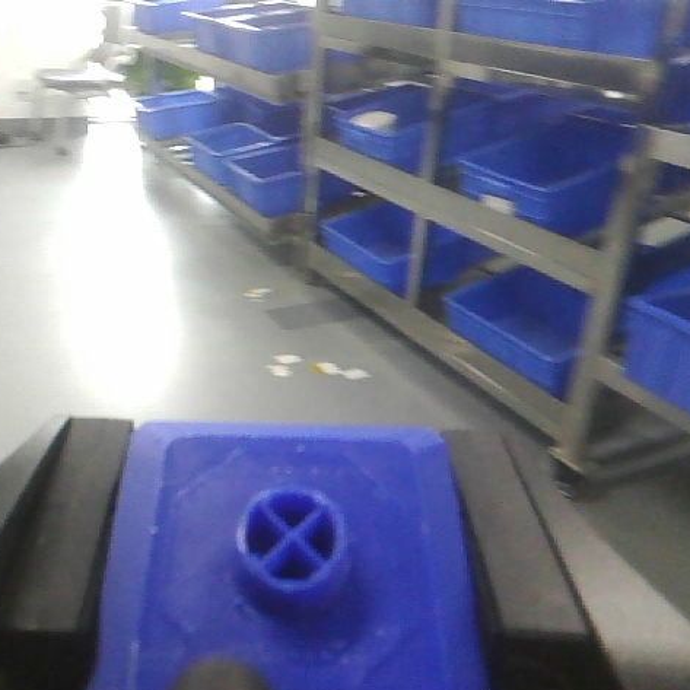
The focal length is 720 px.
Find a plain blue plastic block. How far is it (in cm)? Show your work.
Location: (292, 550)
Edge pixels: (108, 561), (467, 561)
Apparent size = 467 - 108 = 359 px
Actual size ≈ 4.3 cm
Distance from the camera = focal length · actual size / apparent size = 720 · 4.3 / 359 = 8.6 cm
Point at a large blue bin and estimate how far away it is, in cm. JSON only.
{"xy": [371, 239], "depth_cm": 259.3}
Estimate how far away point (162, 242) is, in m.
3.019
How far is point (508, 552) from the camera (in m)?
0.085
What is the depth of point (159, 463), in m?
0.096
